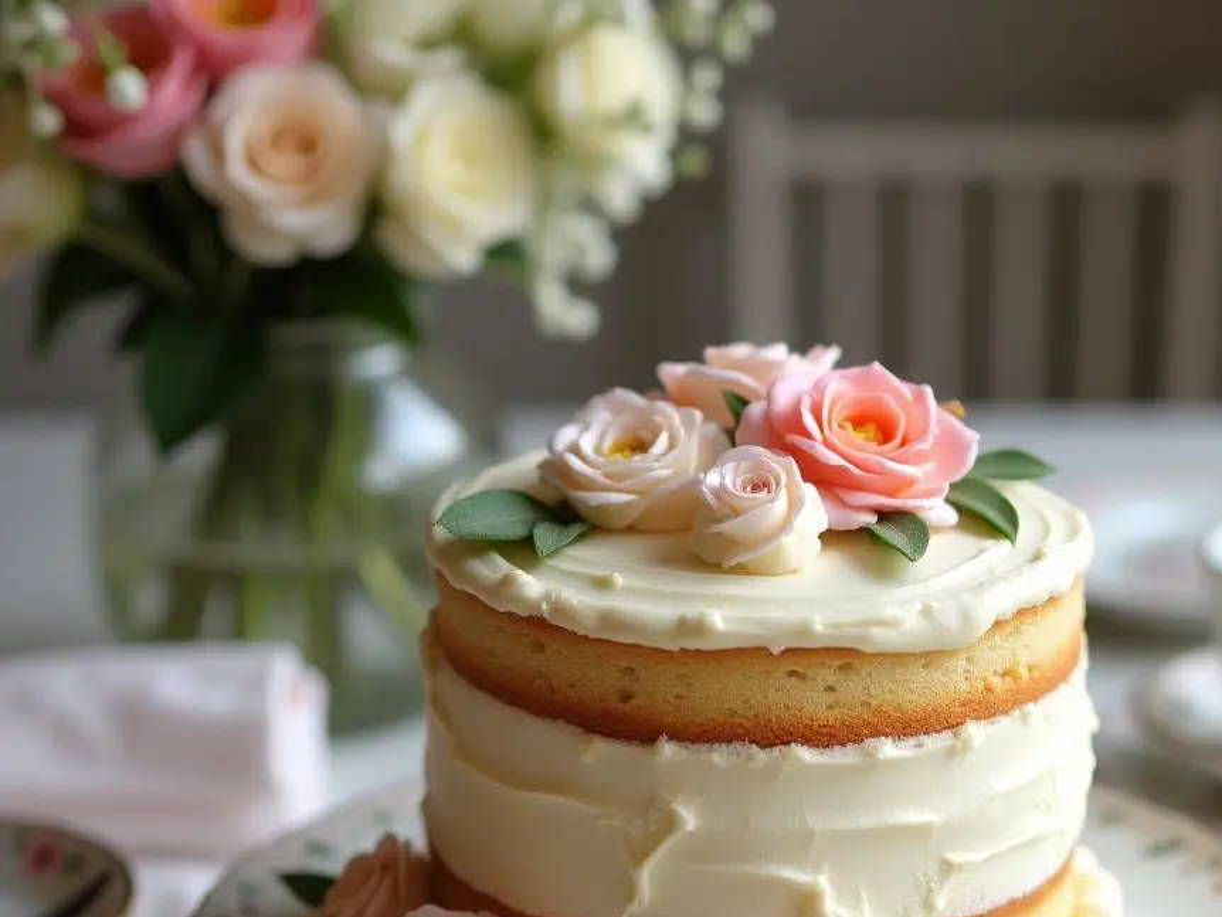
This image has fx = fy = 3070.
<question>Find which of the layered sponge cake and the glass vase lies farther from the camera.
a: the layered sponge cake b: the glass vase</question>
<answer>b</answer>
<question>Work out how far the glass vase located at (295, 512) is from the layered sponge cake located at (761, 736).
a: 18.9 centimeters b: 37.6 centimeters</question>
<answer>b</answer>
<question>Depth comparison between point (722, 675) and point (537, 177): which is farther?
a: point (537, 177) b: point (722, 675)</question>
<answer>a</answer>
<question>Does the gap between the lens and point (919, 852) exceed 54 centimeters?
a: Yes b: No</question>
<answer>a</answer>
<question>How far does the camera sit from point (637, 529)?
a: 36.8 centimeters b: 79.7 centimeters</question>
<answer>b</answer>
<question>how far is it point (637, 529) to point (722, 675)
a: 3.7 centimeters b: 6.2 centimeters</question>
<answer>b</answer>
